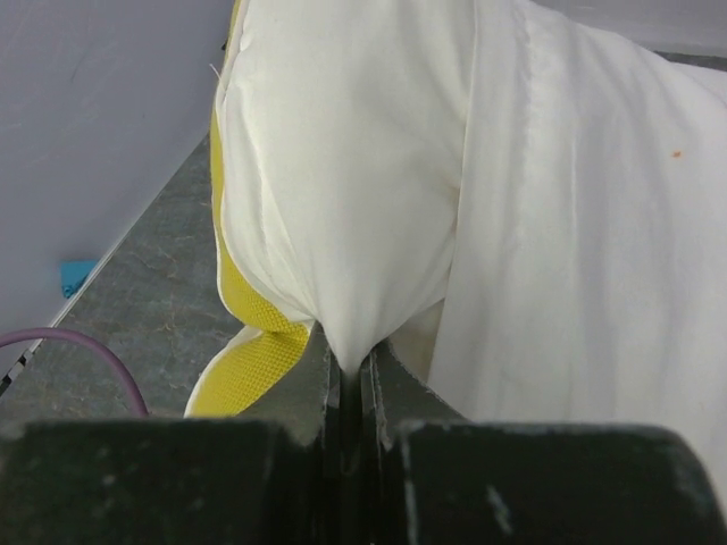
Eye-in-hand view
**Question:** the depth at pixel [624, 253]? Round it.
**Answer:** approximately 18 cm

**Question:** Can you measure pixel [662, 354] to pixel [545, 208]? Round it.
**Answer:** approximately 7 cm

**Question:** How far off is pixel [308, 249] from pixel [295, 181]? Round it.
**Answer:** approximately 2 cm

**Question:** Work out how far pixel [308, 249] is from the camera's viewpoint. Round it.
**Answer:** approximately 12 cm

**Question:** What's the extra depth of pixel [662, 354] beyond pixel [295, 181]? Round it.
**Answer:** approximately 6 cm

